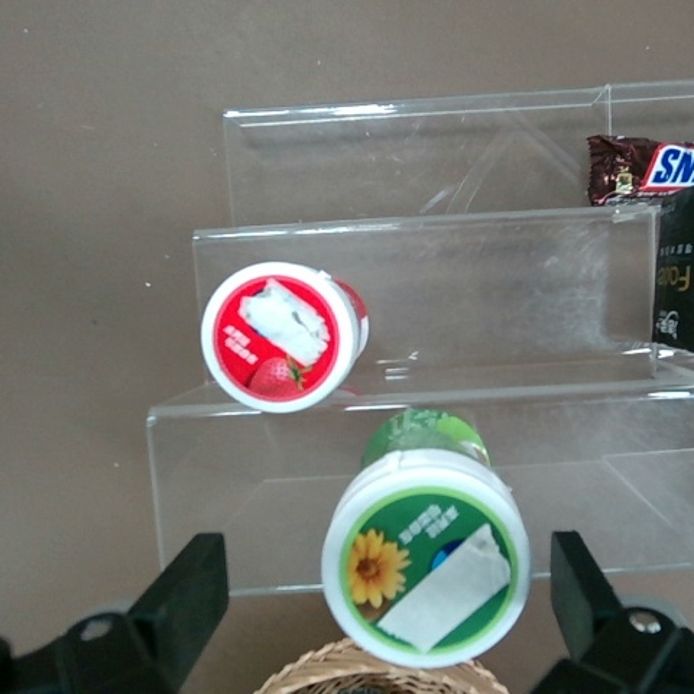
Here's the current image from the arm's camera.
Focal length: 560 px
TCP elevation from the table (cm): 21.9
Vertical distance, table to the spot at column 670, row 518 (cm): 14.5
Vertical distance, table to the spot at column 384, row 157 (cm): 0.0
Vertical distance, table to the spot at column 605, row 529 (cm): 14.4
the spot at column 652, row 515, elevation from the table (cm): 14.4
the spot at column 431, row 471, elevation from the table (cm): 23.3
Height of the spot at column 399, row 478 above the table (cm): 23.3
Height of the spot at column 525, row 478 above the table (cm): 13.8
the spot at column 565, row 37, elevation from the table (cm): 0.0
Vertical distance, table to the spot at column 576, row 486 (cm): 14.0
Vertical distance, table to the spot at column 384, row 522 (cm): 23.4
